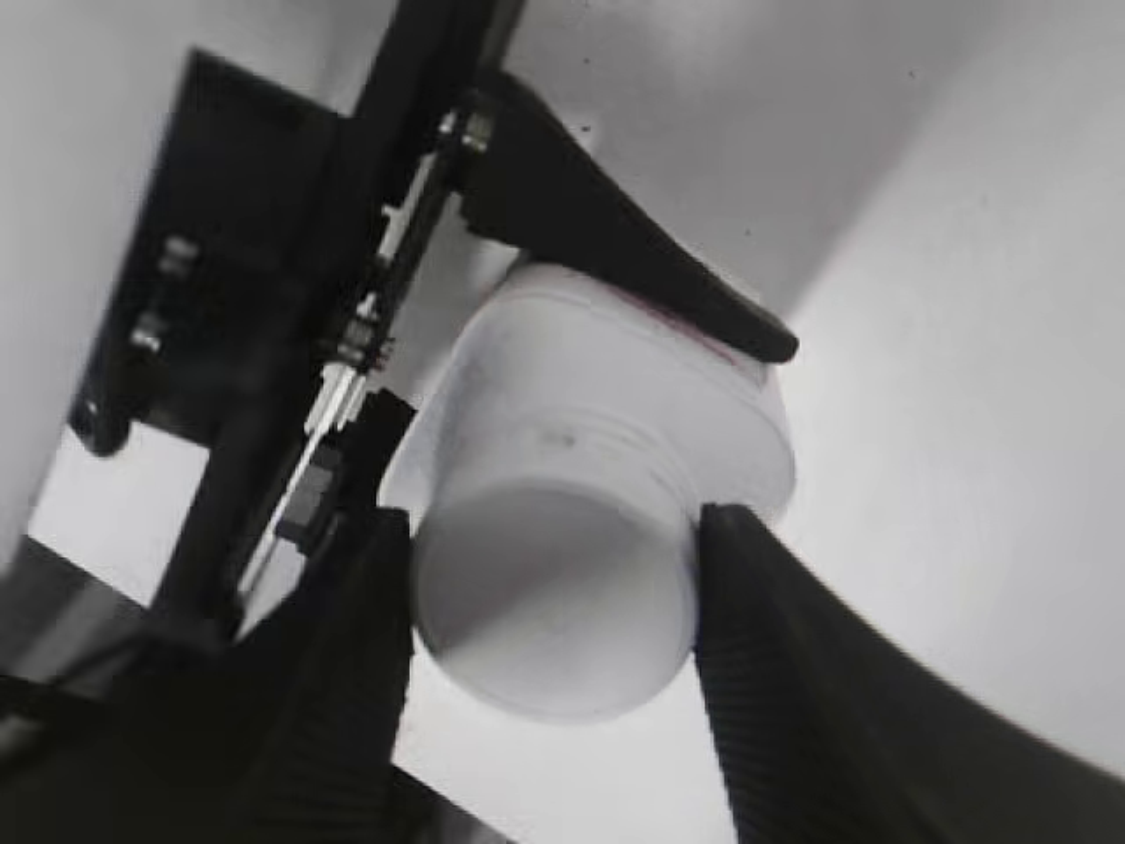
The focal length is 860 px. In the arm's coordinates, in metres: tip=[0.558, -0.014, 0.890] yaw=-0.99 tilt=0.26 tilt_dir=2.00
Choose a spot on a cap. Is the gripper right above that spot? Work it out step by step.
Cap: pixel (554, 588)
Where the gripper would land: (558, 570)
Error right in the picture ≈ 0.002 m
Error up in the picture ≈ 0.005 m (as if seen from straight overhead; perspective puts the point's pixel below the landing spot)
Picture right, in the arm's axes = (cos(yaw), sin(yaw)) = (cos(-0.99), sin(-0.99)) = (0.549, -0.836)
Picture up, in the arm's axes = (-sin(yaw), cos(yaw)) = (0.836, 0.549)
Move = error right * picture right + error up * picture up = 0.002 * (0.549, -0.836) + 0.005 * (0.836, 0.549) = (0.005, 0.001) m
Target = tip + move = (0.558, -0.014) + (0.005, 0.001) = (0.563, -0.013) m
Distance to move = sqrt(0.005^2 + 0.001^2) = 0.005 m
Lined up (within 0.02 m)? 0.005 < 0.02, so yes
